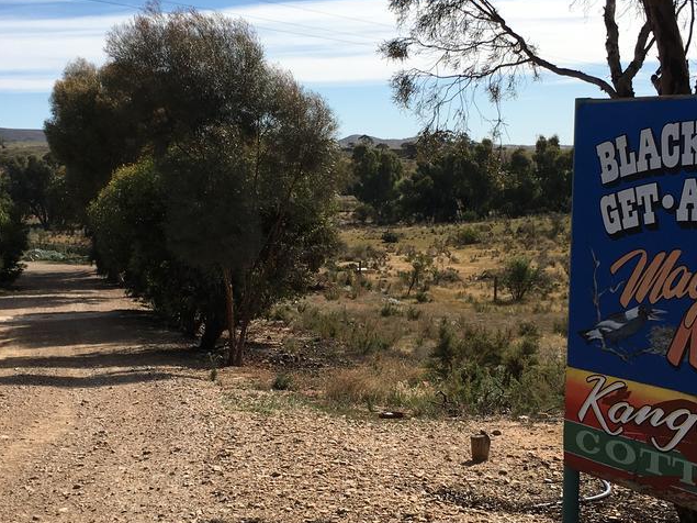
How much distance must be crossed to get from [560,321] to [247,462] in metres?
18.4

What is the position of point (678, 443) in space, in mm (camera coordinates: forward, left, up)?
(5137, -1742, -959)

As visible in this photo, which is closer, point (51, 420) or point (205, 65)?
point (51, 420)

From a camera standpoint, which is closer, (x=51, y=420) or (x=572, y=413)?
(x=572, y=413)

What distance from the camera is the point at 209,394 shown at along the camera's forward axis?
13.2m

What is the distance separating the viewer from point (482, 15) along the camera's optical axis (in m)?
11.3

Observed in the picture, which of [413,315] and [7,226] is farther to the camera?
[7,226]

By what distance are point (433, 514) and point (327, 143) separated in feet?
40.4

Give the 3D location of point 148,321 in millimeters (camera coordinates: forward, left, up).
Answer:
(26863, 5620, -1682)

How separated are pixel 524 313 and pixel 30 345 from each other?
14.2 metres

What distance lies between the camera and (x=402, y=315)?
1073 inches

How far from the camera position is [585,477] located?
8.09 m

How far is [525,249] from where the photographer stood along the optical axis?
47869mm

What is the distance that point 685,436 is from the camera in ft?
16.8

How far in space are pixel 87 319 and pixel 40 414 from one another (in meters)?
17.1

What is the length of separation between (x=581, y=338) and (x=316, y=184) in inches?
536

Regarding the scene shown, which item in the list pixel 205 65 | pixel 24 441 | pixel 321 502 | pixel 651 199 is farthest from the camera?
pixel 205 65

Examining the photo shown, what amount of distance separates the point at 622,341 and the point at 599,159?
3.39 ft

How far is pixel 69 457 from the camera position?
358 inches

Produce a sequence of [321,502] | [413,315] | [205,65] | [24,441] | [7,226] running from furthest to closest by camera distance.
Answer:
[7,226]
[413,315]
[205,65]
[24,441]
[321,502]

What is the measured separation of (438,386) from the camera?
1386cm

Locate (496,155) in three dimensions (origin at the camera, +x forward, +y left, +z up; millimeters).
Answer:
(11766, -1802, 1292)

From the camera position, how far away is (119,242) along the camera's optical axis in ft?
72.4
